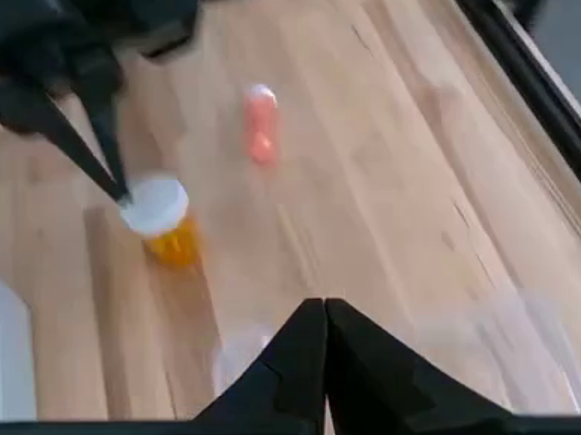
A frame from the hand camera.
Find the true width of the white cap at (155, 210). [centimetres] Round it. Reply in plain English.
My estimate is 4 centimeters.

